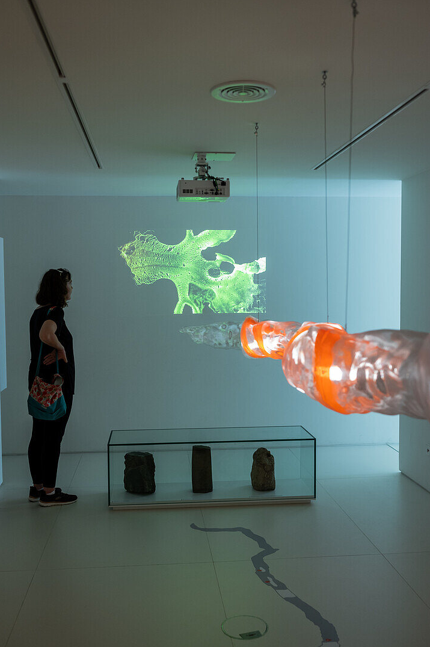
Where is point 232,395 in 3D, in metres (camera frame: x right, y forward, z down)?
(0.19, 6.37, 0.78)

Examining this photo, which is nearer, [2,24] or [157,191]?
[2,24]

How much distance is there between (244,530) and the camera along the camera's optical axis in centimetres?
406

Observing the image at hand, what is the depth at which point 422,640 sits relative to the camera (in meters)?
2.77

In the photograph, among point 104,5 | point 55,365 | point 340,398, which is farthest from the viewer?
point 55,365

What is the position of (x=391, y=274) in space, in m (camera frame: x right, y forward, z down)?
(1.96, 6.52, -0.55)

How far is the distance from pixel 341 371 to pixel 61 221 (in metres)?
5.06

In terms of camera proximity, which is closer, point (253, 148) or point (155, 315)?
point (253, 148)

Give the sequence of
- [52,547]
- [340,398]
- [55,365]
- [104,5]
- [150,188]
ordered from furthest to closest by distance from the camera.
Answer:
[150,188] > [55,365] > [52,547] > [104,5] > [340,398]

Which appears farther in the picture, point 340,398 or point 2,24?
point 2,24

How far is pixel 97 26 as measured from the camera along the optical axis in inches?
83.8

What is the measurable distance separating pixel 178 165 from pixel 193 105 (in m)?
1.55

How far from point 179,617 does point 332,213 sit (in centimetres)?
461

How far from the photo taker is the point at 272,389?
21.0 ft

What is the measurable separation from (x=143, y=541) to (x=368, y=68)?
10.1ft

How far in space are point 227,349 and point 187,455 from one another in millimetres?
2009

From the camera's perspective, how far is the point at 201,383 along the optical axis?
633 centimetres

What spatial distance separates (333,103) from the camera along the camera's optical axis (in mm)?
3047

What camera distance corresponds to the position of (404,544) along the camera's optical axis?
386cm

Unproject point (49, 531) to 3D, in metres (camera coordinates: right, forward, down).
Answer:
(-1.14, 4.06, 1.44)

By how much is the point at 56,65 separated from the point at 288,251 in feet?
13.7

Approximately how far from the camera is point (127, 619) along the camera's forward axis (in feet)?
9.68

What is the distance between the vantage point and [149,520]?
4266 millimetres
